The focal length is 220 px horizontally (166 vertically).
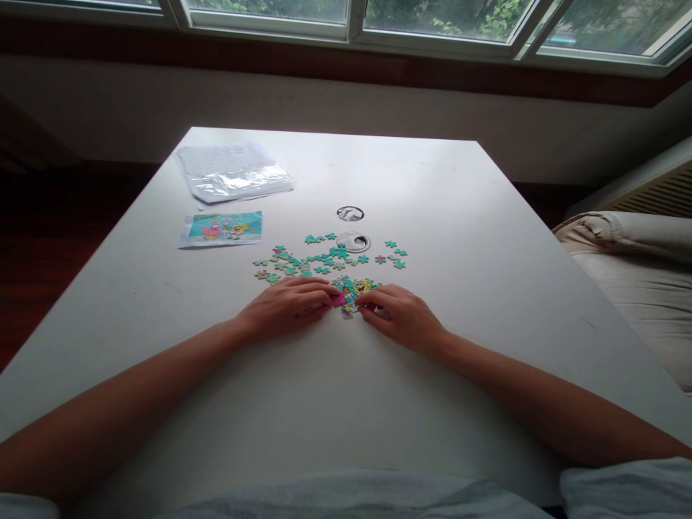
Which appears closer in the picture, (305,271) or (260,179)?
(305,271)

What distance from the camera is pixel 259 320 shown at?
28.3 centimetres

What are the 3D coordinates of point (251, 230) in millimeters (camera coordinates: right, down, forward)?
(-190, -76, 445)

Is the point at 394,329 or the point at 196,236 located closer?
the point at 394,329

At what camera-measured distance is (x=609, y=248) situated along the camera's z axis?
3.452 ft

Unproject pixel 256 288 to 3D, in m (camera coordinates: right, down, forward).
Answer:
(-0.148, 0.064, 0.368)

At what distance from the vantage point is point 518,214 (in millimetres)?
554

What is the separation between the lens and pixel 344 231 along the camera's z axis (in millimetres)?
461

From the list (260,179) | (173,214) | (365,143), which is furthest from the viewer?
(365,143)

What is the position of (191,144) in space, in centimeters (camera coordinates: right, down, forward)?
(-42.5, -41.8, 60.1)

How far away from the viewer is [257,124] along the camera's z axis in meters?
1.27

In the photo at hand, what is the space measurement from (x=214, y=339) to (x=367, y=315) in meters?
0.20

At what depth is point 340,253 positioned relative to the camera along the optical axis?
0.43m

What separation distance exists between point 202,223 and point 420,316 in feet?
1.50

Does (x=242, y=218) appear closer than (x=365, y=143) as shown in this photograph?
Yes

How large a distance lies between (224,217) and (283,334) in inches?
13.49

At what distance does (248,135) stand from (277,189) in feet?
1.02

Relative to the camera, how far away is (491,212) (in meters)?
0.55

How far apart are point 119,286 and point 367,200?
1.676 ft

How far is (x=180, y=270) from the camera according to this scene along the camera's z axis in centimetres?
37.8

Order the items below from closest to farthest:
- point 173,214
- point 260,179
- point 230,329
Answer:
point 230,329 < point 173,214 < point 260,179

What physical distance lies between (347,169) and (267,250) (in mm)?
381

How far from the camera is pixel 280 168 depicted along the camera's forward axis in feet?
1.84
